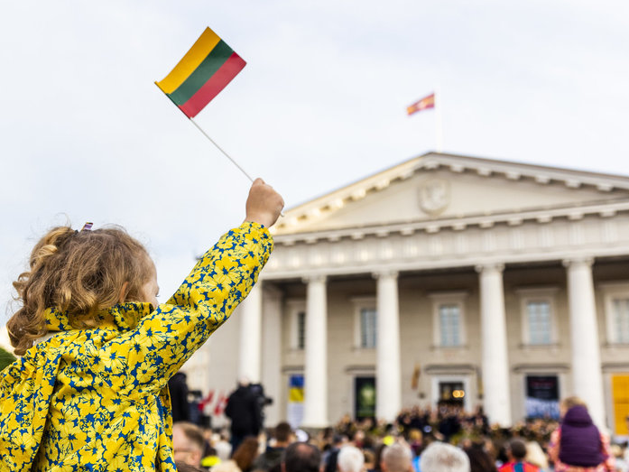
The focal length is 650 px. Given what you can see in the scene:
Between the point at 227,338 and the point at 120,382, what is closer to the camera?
the point at 120,382

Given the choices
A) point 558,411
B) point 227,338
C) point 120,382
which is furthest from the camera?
point 227,338

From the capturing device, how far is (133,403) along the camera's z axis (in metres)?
1.73

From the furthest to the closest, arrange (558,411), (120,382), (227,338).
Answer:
(227,338), (558,411), (120,382)

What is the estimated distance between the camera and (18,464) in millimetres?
1702

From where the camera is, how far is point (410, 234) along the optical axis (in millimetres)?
30688

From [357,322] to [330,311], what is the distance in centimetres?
164

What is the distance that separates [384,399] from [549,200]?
11.6 metres

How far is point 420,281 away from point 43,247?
32.0 metres

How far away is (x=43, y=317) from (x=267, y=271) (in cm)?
3105

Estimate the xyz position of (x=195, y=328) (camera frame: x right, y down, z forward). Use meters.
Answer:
(-0.32, 0.25, 1.74)

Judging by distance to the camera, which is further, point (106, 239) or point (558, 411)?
point (558, 411)

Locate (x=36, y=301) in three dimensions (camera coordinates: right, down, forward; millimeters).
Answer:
(-812, 192, 1879)

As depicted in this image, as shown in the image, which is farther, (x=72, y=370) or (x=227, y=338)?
(x=227, y=338)

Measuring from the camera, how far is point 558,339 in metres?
30.3

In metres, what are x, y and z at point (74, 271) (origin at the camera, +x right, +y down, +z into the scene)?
(-0.69, 0.10, 1.85)

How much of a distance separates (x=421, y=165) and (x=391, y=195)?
2.09 m

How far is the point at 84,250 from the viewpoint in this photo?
1896mm

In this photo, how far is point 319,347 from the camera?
101ft

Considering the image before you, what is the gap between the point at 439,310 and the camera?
33.0 m

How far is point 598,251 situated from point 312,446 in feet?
83.6

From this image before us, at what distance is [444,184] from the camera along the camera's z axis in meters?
31.2

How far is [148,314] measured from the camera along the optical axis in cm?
183
